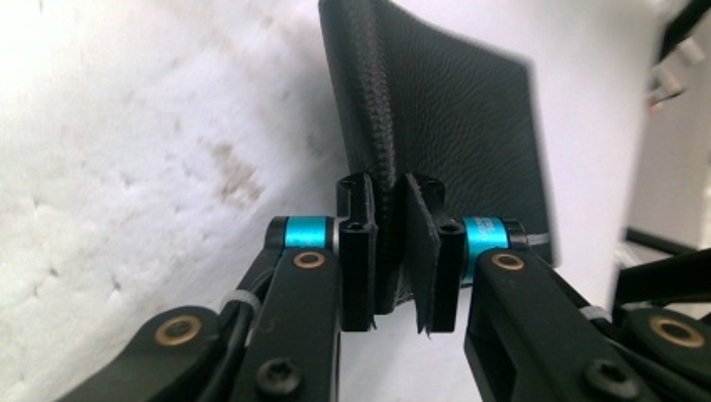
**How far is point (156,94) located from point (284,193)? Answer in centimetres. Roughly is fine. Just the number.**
5

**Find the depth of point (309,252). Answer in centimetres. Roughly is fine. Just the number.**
8

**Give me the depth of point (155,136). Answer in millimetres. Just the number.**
103

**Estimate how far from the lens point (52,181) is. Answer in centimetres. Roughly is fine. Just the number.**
9

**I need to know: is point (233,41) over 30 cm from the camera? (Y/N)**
N.

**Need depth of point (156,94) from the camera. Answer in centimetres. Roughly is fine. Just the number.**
11

